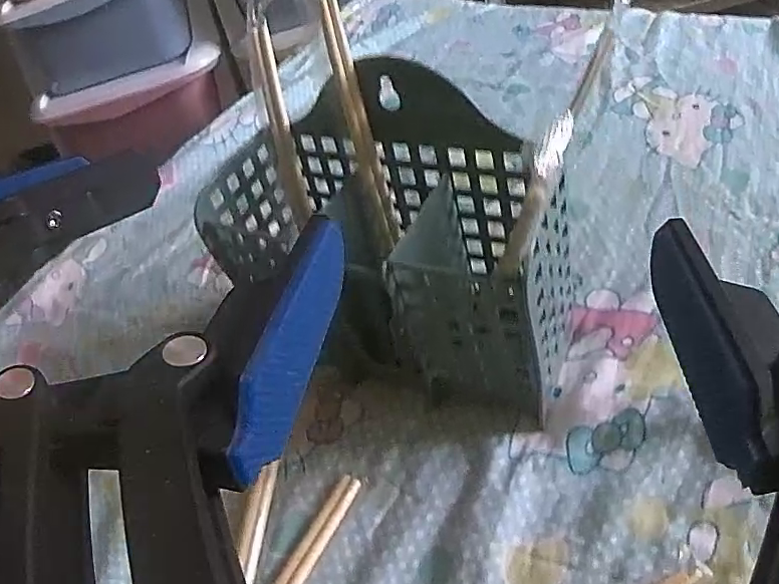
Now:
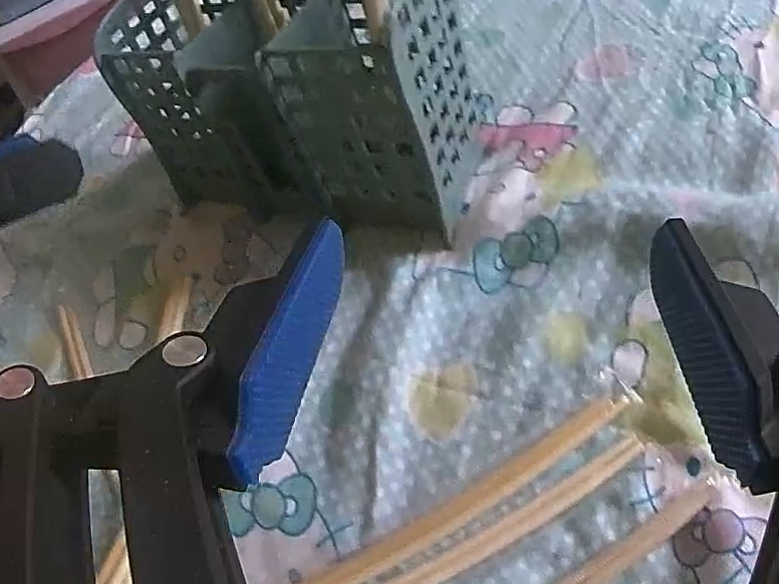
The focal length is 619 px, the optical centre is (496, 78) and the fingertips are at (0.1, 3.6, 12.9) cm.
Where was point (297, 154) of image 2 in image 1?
[403, 338]
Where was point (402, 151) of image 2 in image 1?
[507, 335]
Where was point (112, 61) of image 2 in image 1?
[214, 229]
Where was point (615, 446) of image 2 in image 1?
out of view
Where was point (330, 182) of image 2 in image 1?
[434, 366]
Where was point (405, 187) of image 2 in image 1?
[505, 368]
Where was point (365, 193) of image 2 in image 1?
[467, 377]
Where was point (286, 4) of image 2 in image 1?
[393, 188]
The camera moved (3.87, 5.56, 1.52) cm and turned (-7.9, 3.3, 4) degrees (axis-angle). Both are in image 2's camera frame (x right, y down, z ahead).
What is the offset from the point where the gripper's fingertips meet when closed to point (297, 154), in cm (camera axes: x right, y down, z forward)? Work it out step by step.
Same point in image 1: (403, 338)
Lens distortion: too large to triangulate
Depth by eye ≈ 27.0 cm
Right of the camera ≈ -9.0 cm
Down from the camera ≈ 3.5 cm
Offset = (right, down, depth) − fingertips = (-9.0, 3.5, 27.0) − (0.1, 3.6, 12.9) = (-9.1, -0.1, 14.1) cm
Would the fingertips close on that exact spot? no
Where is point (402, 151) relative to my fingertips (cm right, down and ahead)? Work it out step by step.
Same point in image 1: (507, 335)
Lens distortion: too large to triangulate
Depth by eye ≈ 25.1 cm
Right of the camera = (x − centre x) × depth ÷ focal length = (402 − 496) × 25.1 ÷ 619 = -3.8 cm
Down from the camera = (y − centre y) × depth ÷ focal length = (151 − 78) × 25.1 ÷ 619 = 3.0 cm
Offset = (right, down, depth) − fingertips = (-3.8, 3.0, 25.1) − (0.1, 3.6, 12.9) = (-3.9, -0.6, 12.2) cm
Would the fingertips close on that exact spot? no
